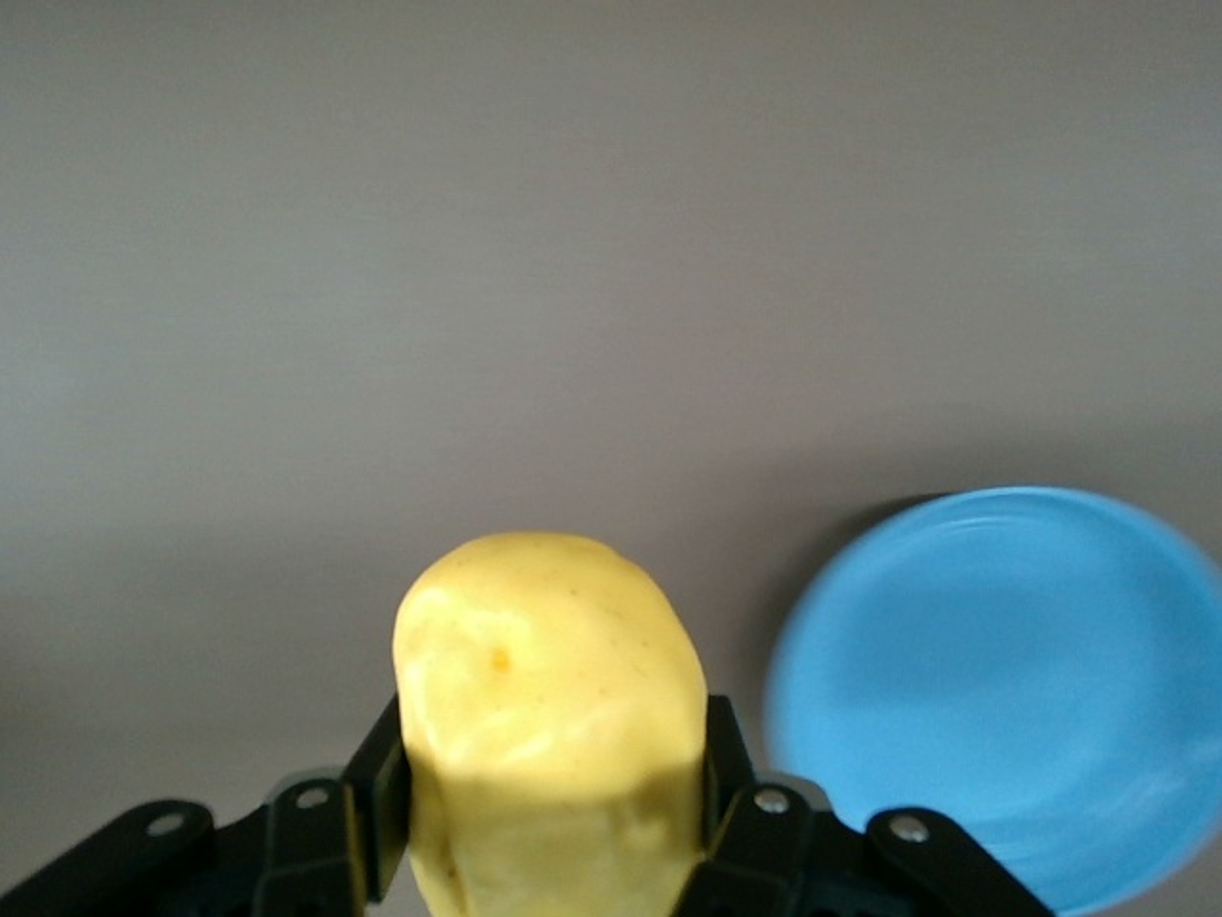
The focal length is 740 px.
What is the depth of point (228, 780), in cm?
37.8
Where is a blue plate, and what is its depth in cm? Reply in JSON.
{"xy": [1003, 660], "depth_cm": 33.3}
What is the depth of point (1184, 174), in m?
0.306
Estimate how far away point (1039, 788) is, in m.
0.336
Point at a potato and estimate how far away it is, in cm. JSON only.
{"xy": [554, 692], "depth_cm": 12.8}
